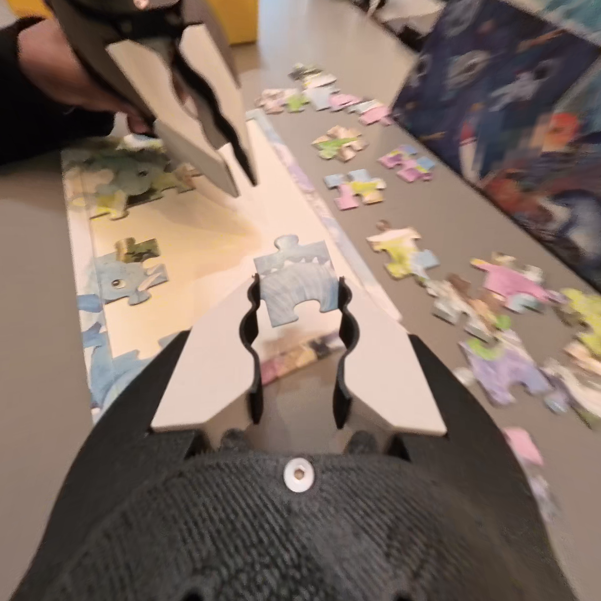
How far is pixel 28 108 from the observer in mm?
213

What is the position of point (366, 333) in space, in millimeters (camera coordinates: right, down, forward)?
(24, 12, 92)

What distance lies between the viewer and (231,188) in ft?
0.610

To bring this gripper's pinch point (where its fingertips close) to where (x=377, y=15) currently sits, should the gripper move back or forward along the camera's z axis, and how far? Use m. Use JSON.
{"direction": "forward", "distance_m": 0.297}

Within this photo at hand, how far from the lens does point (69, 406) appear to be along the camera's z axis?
0.157 metres

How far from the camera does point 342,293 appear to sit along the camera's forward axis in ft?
0.413

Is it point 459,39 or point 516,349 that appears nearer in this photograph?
point 516,349

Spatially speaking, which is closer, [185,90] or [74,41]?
[74,41]

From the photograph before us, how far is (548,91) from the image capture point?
205mm

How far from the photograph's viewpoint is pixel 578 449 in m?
0.161

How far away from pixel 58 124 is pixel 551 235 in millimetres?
464

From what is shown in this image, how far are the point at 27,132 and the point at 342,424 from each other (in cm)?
36.3

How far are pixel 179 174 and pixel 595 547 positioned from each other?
1.315 ft

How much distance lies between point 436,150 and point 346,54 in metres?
0.241

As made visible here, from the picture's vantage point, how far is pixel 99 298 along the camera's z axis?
0.621 feet

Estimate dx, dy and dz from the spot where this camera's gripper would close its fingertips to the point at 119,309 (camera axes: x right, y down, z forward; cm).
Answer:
(-13.4, 2.1, 3.4)

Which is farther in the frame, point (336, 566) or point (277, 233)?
point (277, 233)

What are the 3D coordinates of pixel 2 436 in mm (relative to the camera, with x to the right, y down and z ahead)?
(-175, 80, 148)

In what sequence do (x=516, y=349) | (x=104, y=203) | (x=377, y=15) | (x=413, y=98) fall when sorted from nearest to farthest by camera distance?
(x=516, y=349) → (x=104, y=203) → (x=413, y=98) → (x=377, y=15)

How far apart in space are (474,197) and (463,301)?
0.423 feet

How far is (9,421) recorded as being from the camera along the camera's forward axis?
15.2cm

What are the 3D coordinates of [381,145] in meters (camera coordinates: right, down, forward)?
(0.093, -0.178, 0.290)

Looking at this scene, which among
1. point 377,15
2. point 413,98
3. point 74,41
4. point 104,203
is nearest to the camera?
point 74,41

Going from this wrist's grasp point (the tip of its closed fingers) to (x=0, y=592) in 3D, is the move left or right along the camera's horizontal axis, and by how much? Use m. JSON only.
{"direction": "left", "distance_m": 0.144}

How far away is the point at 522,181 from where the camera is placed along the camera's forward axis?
0.232 meters

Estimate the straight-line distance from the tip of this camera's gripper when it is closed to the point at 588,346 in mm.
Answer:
229

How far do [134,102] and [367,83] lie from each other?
328 mm
